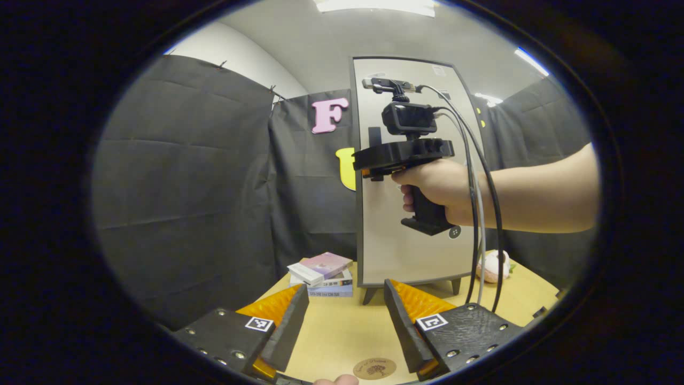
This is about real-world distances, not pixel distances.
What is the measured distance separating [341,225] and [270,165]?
69.1cm

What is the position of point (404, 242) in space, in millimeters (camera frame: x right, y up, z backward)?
(176, -148, -433)

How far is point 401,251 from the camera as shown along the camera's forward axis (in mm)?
438

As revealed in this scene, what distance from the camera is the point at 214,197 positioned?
2.454ft

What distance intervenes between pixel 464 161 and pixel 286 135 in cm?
115.9

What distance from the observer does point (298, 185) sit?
1.105 metres

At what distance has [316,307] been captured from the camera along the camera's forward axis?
1.625 ft

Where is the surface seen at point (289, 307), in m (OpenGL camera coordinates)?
(-0.036, -0.089, -0.092)

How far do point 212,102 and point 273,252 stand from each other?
48.02 inches

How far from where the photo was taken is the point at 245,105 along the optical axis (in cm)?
93.9

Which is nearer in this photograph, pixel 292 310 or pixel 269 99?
pixel 292 310

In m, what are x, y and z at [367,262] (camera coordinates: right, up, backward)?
(0.078, -0.221, -0.458)

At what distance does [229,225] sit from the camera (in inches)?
32.36

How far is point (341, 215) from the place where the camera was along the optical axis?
1.058 metres

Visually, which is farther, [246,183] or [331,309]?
[246,183]

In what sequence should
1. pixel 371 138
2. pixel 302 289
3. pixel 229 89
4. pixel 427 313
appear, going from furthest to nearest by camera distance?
pixel 229 89 → pixel 371 138 → pixel 302 289 → pixel 427 313

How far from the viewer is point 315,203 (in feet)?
3.555

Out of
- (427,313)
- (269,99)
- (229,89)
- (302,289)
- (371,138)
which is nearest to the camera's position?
(427,313)

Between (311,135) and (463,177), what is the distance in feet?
3.837

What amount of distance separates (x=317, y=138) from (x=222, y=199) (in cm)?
77.6

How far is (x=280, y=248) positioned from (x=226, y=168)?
28.38 inches

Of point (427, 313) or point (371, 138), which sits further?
point (371, 138)

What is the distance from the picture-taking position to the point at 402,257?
1.443 feet
